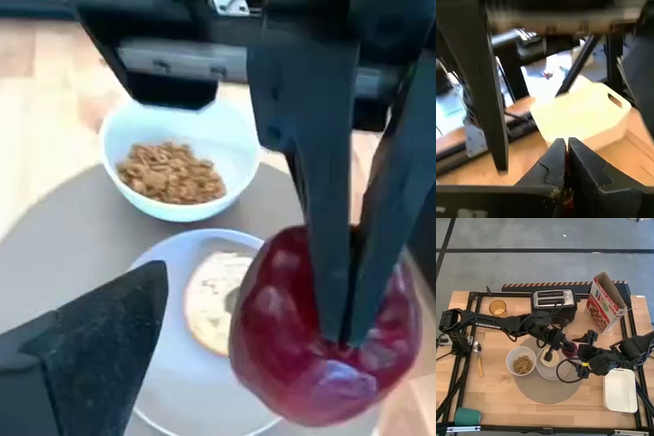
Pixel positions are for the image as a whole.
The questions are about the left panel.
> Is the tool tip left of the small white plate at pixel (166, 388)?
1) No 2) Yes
1) No
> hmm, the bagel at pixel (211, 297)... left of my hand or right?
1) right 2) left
2) left
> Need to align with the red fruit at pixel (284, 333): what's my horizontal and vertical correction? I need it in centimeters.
0.6cm left, 1.8cm down
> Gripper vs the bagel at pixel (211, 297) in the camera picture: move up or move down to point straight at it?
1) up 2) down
2) down
